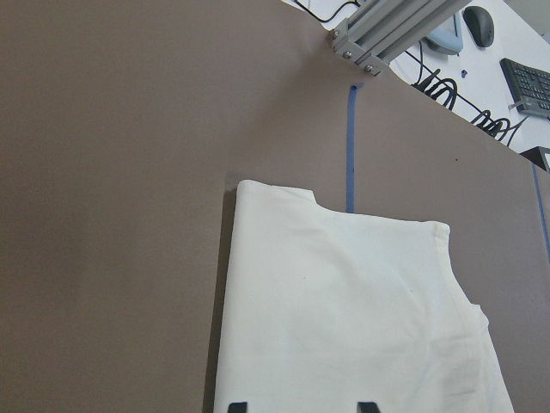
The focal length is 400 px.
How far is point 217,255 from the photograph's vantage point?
0.293 meters

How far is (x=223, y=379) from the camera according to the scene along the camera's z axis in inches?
10.44

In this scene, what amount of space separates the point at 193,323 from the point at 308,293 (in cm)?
10.0

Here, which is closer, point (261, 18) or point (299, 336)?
point (299, 336)

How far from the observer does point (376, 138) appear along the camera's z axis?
44.1 centimetres

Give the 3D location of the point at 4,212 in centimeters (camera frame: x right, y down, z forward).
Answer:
(-15.4, 0.2, 22.7)

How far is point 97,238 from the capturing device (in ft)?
0.822

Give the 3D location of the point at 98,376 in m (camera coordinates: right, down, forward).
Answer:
(-0.101, 0.096, 0.228)

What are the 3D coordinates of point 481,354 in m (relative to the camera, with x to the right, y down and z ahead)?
(0.217, 0.153, 0.420)

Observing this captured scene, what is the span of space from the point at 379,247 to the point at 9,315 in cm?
30.1

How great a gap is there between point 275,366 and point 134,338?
0.103 m

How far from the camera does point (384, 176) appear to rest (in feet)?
1.409

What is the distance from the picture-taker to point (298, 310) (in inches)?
12.41

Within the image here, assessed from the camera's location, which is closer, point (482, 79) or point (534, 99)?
point (482, 79)

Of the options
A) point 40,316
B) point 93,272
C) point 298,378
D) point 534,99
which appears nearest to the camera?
point 40,316

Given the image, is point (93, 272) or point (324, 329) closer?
point (93, 272)

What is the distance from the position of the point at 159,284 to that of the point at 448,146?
16.52 inches

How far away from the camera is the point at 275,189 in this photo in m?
0.334

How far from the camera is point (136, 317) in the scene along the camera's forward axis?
0.249 metres

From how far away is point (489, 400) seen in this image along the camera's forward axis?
40.8 cm

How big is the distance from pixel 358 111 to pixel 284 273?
215mm

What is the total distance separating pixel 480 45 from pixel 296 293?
915 mm

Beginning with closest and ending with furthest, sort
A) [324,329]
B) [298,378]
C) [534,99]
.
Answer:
[298,378], [324,329], [534,99]
